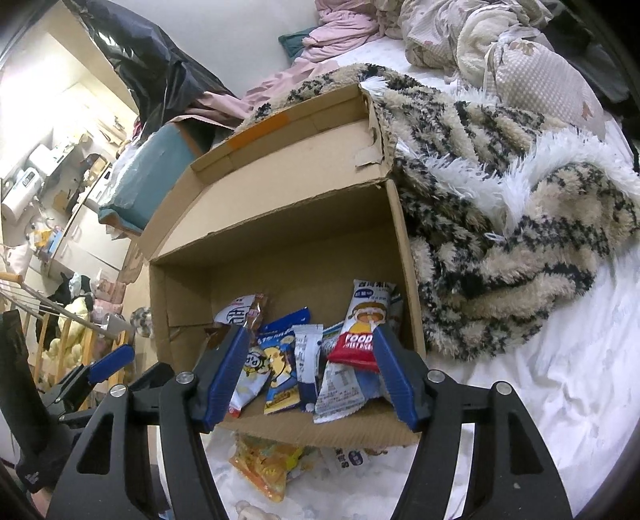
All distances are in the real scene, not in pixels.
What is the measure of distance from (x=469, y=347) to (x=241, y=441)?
0.25m

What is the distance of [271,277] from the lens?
0.30 meters

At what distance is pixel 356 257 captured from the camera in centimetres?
25.7

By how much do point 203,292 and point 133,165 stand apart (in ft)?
1.62

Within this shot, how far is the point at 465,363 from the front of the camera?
0.622 feet

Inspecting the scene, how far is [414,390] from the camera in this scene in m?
0.07

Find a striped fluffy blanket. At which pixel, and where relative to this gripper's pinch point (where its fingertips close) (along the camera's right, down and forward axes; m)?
(500,200), offset (0.168, -0.095, 0.036)

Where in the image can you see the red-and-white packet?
(367, 328)

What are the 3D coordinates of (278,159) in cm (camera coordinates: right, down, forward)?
(-3.8, -12.7, 27.3)

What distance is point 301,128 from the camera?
0.29 m

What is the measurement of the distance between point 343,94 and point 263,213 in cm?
19.7

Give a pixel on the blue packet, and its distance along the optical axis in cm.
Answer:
(280, 368), 21.8 cm

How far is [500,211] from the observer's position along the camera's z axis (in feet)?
0.55

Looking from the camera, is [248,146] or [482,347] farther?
[248,146]

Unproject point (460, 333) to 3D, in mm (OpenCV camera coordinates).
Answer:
(129, 57, 178)

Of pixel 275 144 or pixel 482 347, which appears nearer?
pixel 482 347

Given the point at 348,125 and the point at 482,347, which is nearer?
the point at 482,347

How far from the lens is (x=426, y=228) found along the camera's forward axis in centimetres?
22.8

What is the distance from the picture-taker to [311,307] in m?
0.27

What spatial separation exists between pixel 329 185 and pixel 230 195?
140 millimetres
